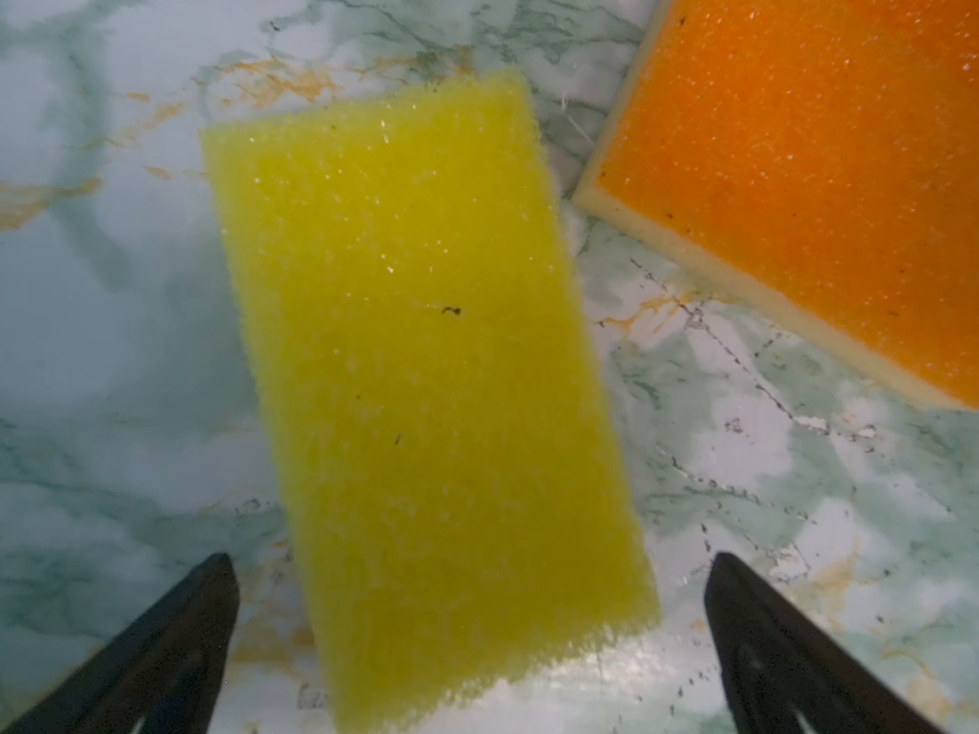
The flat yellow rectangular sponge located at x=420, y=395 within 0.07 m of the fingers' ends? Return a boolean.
True
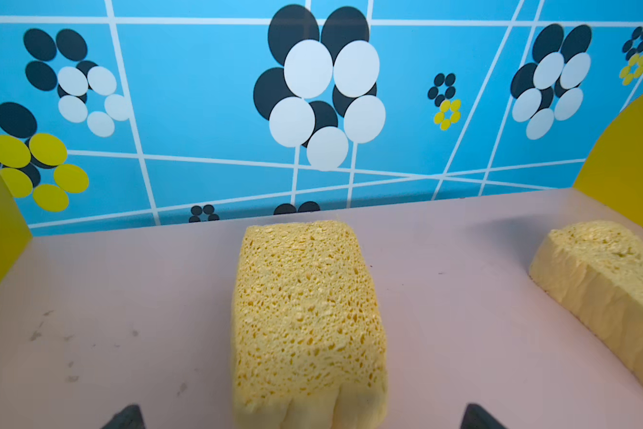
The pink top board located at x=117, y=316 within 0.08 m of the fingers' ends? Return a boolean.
False
